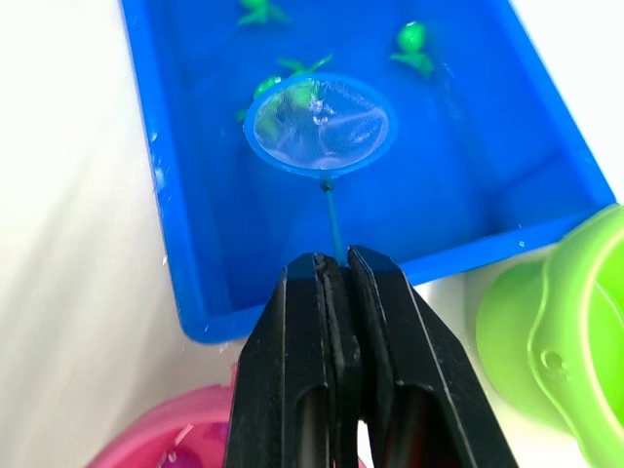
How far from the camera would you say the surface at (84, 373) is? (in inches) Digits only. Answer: 8.1
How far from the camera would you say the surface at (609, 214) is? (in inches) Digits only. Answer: 5.8
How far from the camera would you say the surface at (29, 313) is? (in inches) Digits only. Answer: 8.4
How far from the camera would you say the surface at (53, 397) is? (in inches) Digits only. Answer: 8.0
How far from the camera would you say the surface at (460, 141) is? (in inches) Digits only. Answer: 9.6
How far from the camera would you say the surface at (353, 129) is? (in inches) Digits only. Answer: 7.5
